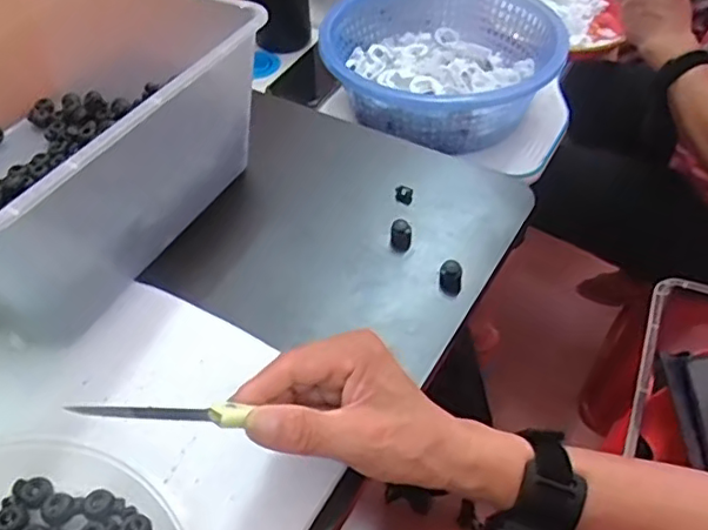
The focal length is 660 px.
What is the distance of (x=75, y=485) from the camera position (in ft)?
1.29

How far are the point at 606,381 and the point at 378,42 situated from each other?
2.578 ft

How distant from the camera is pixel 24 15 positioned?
61.7 centimetres

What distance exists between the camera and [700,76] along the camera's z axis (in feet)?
2.40

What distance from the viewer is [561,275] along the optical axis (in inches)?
60.92

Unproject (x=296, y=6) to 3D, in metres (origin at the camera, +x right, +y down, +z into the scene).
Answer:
(-0.075, -0.340, 0.864)

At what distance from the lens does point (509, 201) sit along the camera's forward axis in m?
0.56

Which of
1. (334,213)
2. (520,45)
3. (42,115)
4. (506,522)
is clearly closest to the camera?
(506,522)

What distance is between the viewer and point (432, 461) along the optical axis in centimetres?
36.3

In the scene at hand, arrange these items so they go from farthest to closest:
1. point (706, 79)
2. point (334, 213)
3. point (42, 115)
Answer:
point (706, 79) → point (42, 115) → point (334, 213)

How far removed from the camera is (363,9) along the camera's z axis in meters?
0.82

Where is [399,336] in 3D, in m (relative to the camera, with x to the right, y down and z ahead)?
(0.032, 0.051, 0.476)

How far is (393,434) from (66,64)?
499 millimetres

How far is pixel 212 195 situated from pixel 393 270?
0.546ft

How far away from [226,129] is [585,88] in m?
0.54

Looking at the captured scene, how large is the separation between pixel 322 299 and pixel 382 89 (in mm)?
280

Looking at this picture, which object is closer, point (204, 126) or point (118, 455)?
point (118, 455)

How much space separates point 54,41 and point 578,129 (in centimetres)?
70.0

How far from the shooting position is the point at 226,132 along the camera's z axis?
1.777ft

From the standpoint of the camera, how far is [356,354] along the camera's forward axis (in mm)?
365

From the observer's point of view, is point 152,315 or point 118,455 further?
point 152,315

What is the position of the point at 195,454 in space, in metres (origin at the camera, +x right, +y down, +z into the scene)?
(-0.096, 0.115, 0.406)

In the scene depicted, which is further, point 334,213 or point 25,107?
point 25,107
